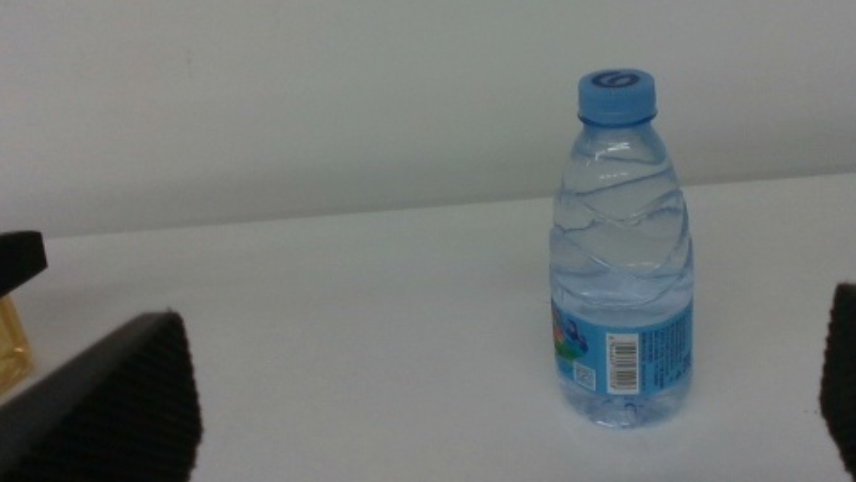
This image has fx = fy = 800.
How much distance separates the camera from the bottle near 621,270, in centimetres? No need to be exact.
About 33 cm from the camera.
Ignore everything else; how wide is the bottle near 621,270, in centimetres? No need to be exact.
Around 6 cm, I'd say.
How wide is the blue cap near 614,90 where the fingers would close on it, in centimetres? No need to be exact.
I'd say 3 cm.
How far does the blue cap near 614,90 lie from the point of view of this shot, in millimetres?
I'd say 312 mm.
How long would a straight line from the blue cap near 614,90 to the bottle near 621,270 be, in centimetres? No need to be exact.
Best guess: 8 cm.
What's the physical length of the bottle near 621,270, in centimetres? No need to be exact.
Around 16 cm, longest side.
